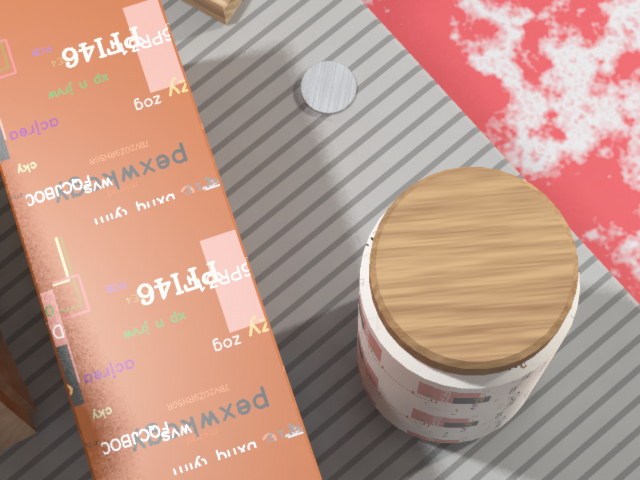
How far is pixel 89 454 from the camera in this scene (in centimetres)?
49.5

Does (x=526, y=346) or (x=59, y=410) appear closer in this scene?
(x=526, y=346)

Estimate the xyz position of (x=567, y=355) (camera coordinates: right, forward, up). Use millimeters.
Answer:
(98, 663, -46)

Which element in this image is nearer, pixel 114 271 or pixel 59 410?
pixel 114 271

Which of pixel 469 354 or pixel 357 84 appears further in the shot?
pixel 357 84

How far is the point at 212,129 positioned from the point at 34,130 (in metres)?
0.174

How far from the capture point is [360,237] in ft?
2.219

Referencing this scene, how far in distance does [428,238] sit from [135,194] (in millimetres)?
92

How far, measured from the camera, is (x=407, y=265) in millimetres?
521

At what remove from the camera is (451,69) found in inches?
53.04

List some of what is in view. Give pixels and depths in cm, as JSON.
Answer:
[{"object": "jar", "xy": [463, 302], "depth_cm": 51.8}]

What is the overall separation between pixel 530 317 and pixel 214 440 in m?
0.104

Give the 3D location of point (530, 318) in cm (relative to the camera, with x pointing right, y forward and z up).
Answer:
(6.5, 51.7, -2.4)

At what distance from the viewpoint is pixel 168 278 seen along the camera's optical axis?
0.508 meters

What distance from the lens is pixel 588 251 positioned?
67.4 cm

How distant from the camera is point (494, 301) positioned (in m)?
0.518

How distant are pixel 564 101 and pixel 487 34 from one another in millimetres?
83

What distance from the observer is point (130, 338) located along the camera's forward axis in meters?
0.504
